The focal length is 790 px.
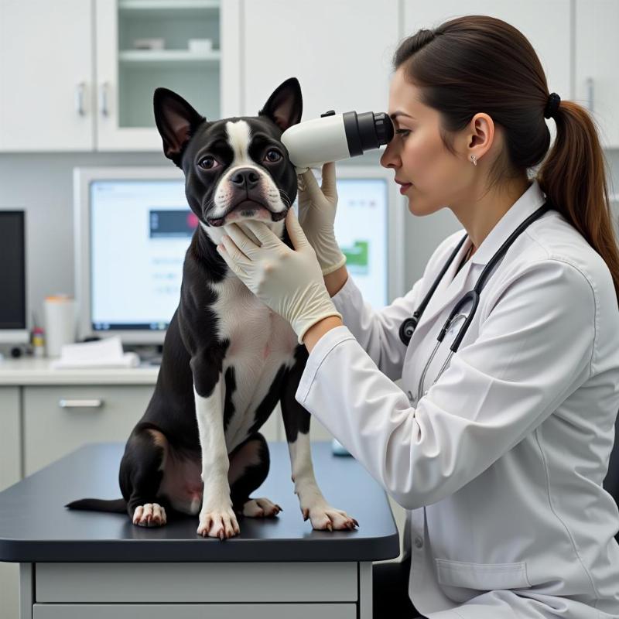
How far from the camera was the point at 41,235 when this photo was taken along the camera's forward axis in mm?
3270

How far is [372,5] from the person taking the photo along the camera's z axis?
2.79 m

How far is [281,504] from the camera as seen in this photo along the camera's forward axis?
122 cm

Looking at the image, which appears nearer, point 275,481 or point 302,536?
point 302,536

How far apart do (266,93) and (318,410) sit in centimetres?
195

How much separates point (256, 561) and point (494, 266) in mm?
553

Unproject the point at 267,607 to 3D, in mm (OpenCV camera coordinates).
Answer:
(-56, 394, 1047)

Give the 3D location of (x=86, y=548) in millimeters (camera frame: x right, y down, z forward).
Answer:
(-286, 306, 1015)

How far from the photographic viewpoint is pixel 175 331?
1.17m

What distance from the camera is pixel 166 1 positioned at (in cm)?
291

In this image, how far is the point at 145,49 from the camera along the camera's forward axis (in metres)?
2.94

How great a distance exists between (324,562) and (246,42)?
2.19 m

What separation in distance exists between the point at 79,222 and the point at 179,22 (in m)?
0.88

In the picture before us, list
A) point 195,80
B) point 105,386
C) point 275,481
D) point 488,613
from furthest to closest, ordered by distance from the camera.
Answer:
1. point 195,80
2. point 105,386
3. point 275,481
4. point 488,613

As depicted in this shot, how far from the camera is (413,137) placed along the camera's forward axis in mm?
1224

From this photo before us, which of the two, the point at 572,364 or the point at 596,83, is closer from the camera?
the point at 572,364

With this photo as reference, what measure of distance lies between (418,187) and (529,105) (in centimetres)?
21

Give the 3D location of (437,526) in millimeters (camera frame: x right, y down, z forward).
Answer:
(190, 322, 1175)

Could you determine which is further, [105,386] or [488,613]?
[105,386]

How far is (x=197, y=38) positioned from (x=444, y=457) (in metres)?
2.48

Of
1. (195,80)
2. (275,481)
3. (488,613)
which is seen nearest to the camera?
(488,613)

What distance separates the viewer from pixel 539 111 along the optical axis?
1.22m

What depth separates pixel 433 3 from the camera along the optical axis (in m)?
2.79
